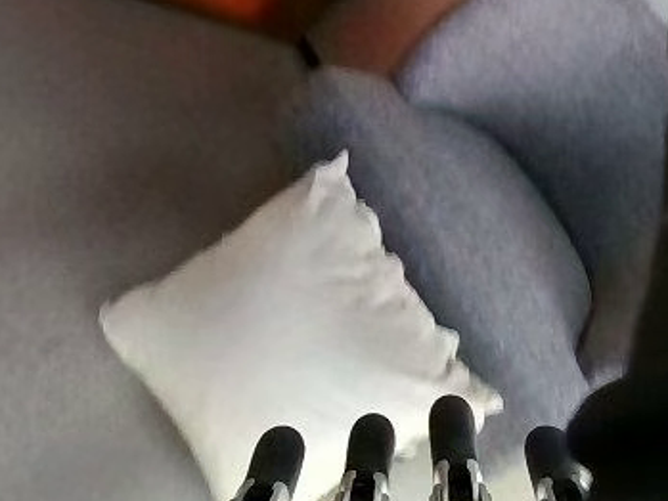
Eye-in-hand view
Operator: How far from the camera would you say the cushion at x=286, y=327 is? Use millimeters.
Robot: Approximately 719 millimeters.
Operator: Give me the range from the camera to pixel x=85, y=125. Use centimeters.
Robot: 104.3 centimeters from the camera.
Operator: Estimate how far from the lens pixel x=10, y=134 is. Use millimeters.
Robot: Its depth is about 941 millimeters.
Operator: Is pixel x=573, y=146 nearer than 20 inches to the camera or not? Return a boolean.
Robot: False
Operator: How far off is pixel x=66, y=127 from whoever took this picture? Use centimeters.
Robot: The camera is 101.6 centimeters from pixel x=66, y=127.
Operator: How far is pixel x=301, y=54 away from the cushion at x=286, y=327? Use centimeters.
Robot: Close to 115.5 centimeters.
